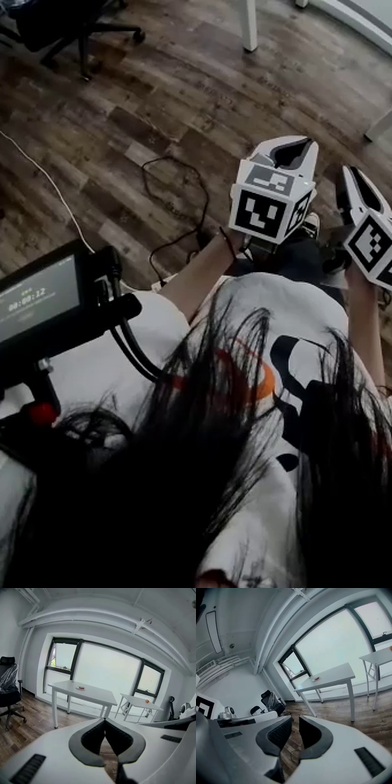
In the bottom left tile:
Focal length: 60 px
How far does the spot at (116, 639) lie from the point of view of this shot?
1084 millimeters
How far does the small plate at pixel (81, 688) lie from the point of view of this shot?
886 millimeters
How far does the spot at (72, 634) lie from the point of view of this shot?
1178 millimeters
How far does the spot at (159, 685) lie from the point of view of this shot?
1439 millimeters
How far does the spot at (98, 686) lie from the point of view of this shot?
1616 millimeters
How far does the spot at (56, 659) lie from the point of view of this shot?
1745 millimeters
